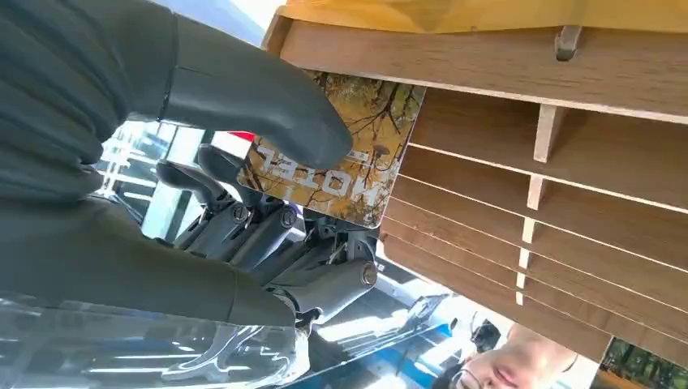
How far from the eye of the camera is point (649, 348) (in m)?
0.159

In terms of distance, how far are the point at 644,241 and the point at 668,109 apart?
0.208 feet

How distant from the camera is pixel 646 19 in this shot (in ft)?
0.240

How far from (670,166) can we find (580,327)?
0.135m

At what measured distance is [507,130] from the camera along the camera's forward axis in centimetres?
11.7

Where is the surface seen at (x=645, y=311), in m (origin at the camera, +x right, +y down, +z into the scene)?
(0.126, 0.048, 0.145)

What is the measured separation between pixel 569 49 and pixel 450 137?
51 mm

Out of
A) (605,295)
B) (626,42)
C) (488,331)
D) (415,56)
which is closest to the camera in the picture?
(626,42)

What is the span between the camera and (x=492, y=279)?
0.205 m

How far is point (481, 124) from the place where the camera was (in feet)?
0.402

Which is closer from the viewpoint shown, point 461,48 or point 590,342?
point 461,48

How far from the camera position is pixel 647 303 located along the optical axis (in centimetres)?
14.5

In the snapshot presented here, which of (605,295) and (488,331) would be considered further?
(488,331)

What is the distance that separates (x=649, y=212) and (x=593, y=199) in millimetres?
16

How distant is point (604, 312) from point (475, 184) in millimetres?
96

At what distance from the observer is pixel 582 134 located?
10.4 cm

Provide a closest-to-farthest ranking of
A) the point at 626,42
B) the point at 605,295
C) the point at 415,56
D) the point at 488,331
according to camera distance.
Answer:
1. the point at 626,42
2. the point at 415,56
3. the point at 605,295
4. the point at 488,331

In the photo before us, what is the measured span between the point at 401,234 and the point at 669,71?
16.5 cm

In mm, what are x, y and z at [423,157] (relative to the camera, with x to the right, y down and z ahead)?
(37, -19, 165)

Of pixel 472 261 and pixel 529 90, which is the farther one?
pixel 472 261

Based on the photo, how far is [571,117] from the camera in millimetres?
107

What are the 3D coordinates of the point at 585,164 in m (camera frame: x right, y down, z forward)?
(0.071, -0.010, 0.102)

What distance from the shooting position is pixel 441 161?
0.159 m
